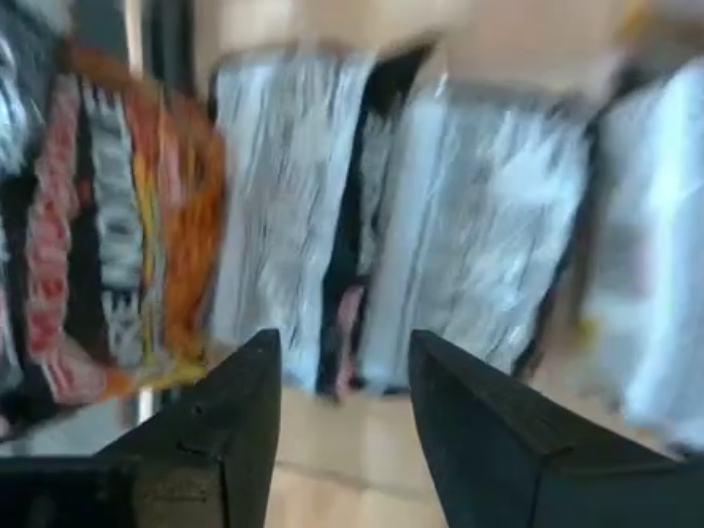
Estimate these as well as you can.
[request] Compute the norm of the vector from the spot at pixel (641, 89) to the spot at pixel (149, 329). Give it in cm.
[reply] Straight line: 21.4 cm.
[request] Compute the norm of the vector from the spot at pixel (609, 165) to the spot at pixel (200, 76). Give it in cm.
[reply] Straight line: 19.4 cm.
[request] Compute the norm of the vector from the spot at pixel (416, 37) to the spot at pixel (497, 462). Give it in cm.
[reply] Straight line: 20.7 cm.
